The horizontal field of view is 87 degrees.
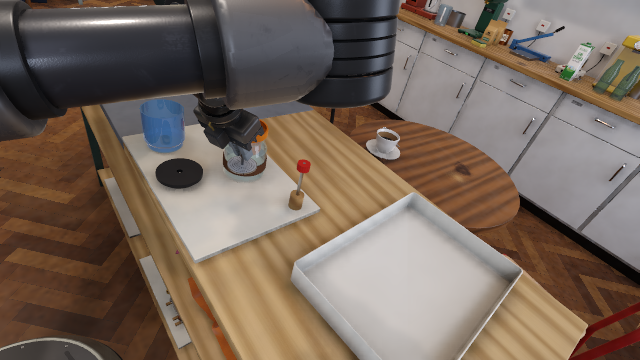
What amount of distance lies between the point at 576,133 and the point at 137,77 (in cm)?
259.4

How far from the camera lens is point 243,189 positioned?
2.564 feet

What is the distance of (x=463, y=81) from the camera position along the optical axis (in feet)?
8.52

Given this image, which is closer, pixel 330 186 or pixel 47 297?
pixel 330 186

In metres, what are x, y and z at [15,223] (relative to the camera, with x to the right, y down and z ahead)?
(-1.429, 0.204, 1.576)

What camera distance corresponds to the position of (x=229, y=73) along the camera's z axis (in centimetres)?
22.7

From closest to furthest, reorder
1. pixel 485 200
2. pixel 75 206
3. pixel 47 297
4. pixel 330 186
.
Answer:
pixel 330 186 → pixel 485 200 → pixel 47 297 → pixel 75 206

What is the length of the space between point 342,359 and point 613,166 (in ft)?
7.60

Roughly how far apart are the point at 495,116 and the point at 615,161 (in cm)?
75.7

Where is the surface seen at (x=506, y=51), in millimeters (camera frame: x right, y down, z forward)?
(1421, -979, 2557)

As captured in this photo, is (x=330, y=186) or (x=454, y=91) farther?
(x=454, y=91)

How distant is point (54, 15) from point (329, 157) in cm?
80.5

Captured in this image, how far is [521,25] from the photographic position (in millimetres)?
2719

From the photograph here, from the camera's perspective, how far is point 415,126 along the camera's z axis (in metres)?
1.54

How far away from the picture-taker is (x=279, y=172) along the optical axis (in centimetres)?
86.0

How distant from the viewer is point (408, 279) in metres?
0.68

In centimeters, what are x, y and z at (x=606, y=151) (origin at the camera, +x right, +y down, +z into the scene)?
(173.5, -17.3, 203.3)

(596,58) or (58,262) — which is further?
(596,58)

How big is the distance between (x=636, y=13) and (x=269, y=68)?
3061mm

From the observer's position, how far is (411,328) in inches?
23.54

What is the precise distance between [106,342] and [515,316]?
137.5cm

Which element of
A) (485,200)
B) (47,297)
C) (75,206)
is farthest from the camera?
(75,206)

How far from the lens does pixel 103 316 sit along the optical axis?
133.3 cm
